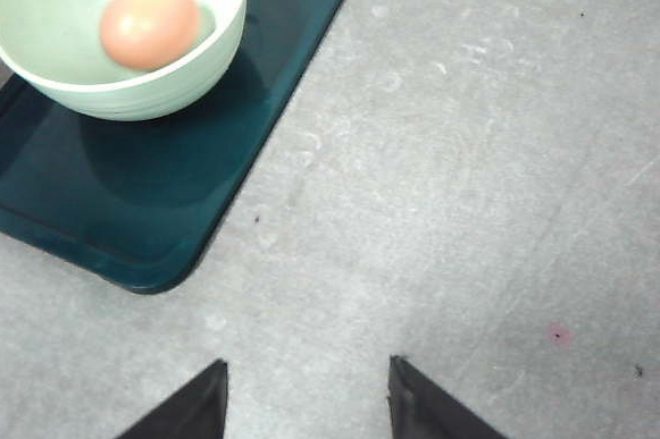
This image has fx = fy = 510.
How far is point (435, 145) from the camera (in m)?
0.29
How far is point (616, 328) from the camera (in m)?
0.24
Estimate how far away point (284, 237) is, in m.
0.27
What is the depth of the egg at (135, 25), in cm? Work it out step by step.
True size ≈ 5.3 cm
Edge pixels: (100, 25), (199, 25)
Size in the image = 199 - 100 = 99 px
Distance from the camera = focal length × true size / size in the image = 510 × 5.3 / 99 = 27.3 cm
